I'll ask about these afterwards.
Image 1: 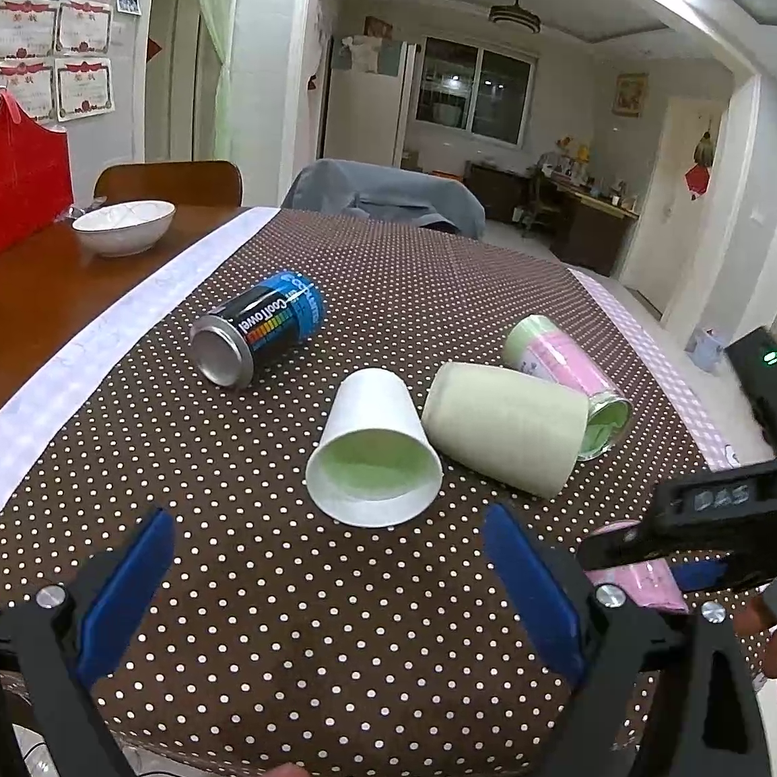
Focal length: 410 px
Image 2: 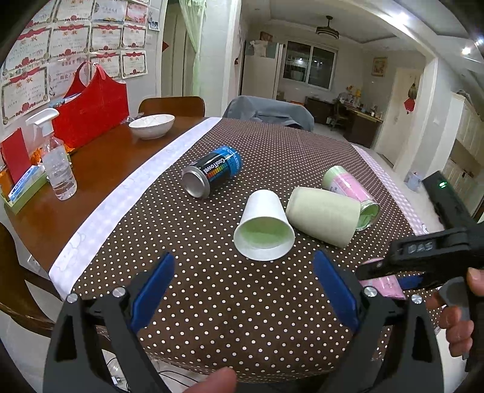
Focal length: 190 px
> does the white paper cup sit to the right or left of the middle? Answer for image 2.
right
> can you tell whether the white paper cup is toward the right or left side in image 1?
right
